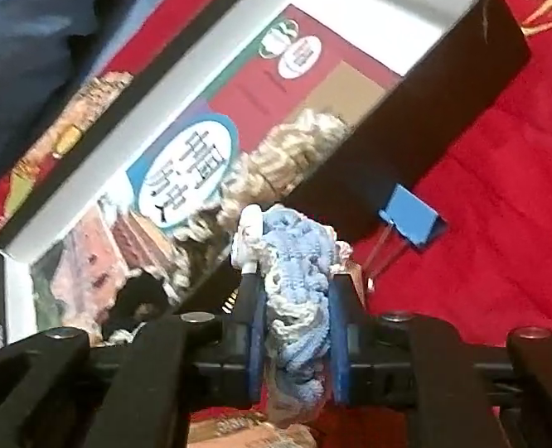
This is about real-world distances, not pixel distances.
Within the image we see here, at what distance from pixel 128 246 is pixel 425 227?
195 millimetres

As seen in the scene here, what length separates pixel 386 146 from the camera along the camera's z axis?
0.23m

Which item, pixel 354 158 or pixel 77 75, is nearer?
pixel 354 158

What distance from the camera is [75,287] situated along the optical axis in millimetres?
376

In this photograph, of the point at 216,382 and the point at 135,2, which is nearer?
the point at 216,382

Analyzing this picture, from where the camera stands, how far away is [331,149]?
0.748ft

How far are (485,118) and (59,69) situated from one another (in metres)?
0.53

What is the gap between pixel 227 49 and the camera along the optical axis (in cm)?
40.0

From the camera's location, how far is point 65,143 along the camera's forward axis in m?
0.53

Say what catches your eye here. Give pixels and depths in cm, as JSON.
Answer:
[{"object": "blue clip", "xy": [411, 222], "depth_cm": 23.6}, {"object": "blue scrunchie", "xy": [297, 298], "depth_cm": 13.0}, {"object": "open black box", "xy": [408, 130], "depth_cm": 23.4}]

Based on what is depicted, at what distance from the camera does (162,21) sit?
53.6 cm

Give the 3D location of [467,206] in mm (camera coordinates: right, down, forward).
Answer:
(72, -6, 225)

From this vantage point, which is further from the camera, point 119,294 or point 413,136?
point 119,294

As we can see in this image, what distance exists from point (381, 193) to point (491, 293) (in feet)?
0.21

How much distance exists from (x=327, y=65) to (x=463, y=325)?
17.7 centimetres

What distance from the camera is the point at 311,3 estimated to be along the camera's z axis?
0.37 meters

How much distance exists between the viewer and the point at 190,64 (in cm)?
40.6

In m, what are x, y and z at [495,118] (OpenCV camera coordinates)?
(0.089, -0.042, 0.237)
